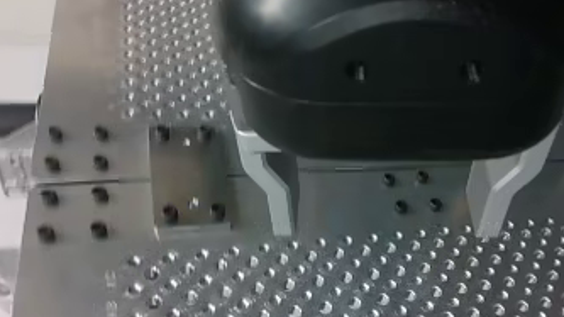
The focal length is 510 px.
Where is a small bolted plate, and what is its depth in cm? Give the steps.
Location: (187, 182)
Endpoints: (151, 178), (225, 173)
Size in the image = √((225 - 151)² + (178 - 173)²) = 74 px
Actual size ≈ 5.1 cm
Depth = focal length × actual size / size in the image = 510 × 5.1 / 74 = 35.1 cm
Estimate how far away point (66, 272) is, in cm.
30.4
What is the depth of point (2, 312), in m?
0.316
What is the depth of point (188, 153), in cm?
38.3
